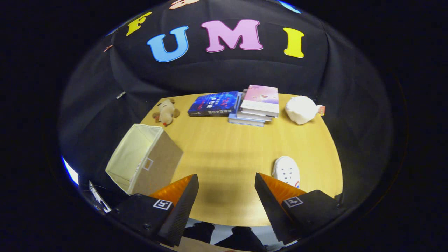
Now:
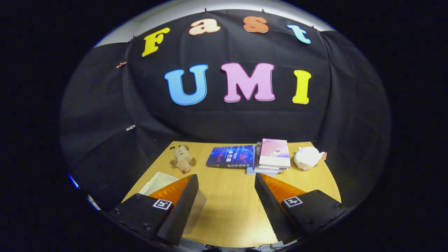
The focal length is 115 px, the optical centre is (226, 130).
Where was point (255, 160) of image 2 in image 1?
[239, 106]
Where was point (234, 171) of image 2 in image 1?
[216, 119]
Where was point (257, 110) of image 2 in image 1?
[244, 59]
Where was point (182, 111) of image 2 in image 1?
[167, 67]
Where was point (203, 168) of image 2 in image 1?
[185, 118]
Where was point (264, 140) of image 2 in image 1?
[250, 86]
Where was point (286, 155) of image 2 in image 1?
[274, 101]
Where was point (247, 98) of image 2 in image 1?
[232, 47]
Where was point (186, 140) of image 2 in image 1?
[173, 95]
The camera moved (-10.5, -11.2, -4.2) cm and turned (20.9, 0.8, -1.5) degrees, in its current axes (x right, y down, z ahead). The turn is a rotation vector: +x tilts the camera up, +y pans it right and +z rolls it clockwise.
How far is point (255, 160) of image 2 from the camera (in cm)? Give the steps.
Same point in image 1: (239, 106)
Lens distortion: too large to triangulate
Depth ≈ 58.0 cm
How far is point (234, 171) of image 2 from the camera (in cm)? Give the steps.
Same point in image 1: (216, 119)
Lens distortion: too large to triangulate
Depth ≈ 60.9 cm
